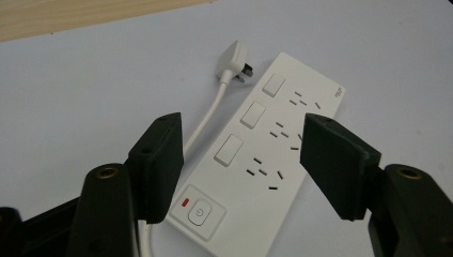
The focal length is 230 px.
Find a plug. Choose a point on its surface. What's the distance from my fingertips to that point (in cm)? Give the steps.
Where the fingertips would meet: pixel (247, 132), depth ~ 11.2 cm
Plug: pixel (232, 65), depth ~ 24.0 cm
Ahead = object depth - fingertip depth = 24.0 - 11.2 = 12.8 cm
Right of the fingertips ~ -0.4 cm
Down from the fingertips ~ -6.7 cm
Total distance = sqrt(ahead**2 + right**2 + down**2) = sqrt(12.8**2 + (-0.4)**2 + (-6.7)**2) = 14.5 cm
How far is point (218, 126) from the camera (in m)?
0.244
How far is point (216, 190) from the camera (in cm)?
19.1
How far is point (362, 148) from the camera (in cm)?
7.5
